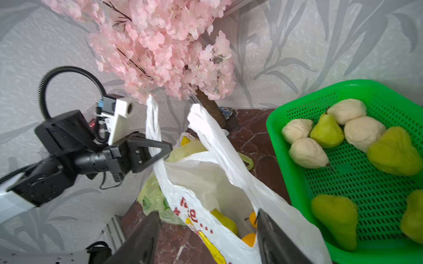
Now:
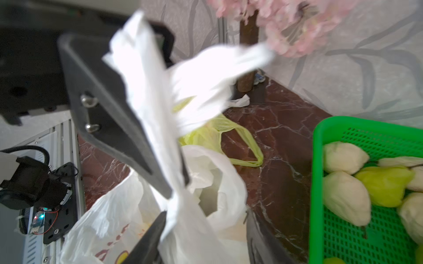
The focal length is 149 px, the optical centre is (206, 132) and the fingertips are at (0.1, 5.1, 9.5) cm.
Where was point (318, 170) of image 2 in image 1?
[276, 146]
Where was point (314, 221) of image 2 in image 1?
[284, 177]
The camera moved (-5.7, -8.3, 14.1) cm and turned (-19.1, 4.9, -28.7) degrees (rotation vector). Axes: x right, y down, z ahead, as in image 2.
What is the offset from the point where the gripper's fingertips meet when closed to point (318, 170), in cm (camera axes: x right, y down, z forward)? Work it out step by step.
Same point in image 1: (276, 146)
Lens distortion: small
Without the rotation = (276, 146) rotated by (19.1, -4.9, 28.7) degrees = (258, 126)
Shift in x = 258 − 318 = -60 px
Pixels from centre = 258 − 206 = 52 px
Depth = (focal length × move right − pixels from centre × move ahead) / shift = (149 × (-5.7) − 52 × 14.1) / (-60) = (-849.3 − 733.2) / (-60) = -1582.5 / (-60) = 26.4 cm
Right of the camera ≈ 20.0 cm
Down from the camera ≈ 6.3 cm
Offset = (right, down, depth) − fingertips = (20.0, 6.3, 26.4) − (0.1, 5.1, 9.5) = (19.9, 1.2, 16.9) cm
Would closing now pinch that exact spot? no
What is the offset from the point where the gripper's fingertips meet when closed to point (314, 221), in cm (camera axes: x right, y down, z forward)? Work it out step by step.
Same point in image 1: (284, 177)
Lens distortion: small
Without the rotation = (284, 177) rotated by (19.1, -4.9, 28.7) degrees = (248, 153)
Shift in y = 153 − 221 = -68 px
Pixels from centre = 153 − 132 = 21 px
Depth = (focal length × move down − pixels from centre × move ahead) / shift = (149 × (-8.3) − 21 × 14.1) / (-68) = (-1236.7 − 296.1) / (-68) = -1532.8 / (-68) = 22.5 cm
Right of the camera ≈ 16.4 cm
Down from the camera ≈ 12.5 cm
Offset = (right, down, depth) − fingertips = (16.4, 12.5, 22.5) − (0.1, 5.1, 9.5) = (16.3, 7.4, 13.0) cm
Would closing now pinch that exact spot? no
